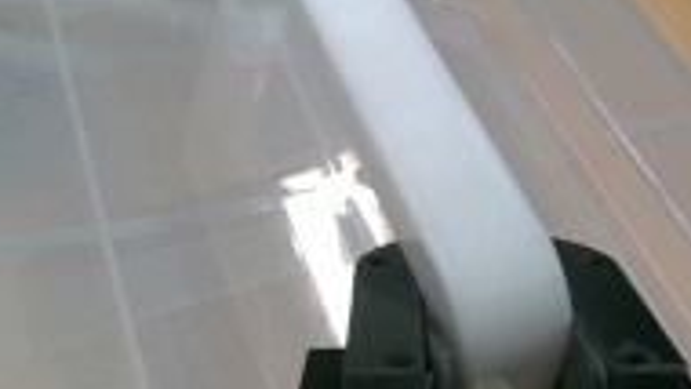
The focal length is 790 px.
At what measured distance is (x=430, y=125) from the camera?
0.331 feet

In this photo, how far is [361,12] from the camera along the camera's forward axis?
119 mm

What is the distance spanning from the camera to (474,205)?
93 millimetres

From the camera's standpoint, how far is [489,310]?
0.086m

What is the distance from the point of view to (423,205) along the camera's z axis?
0.305 feet
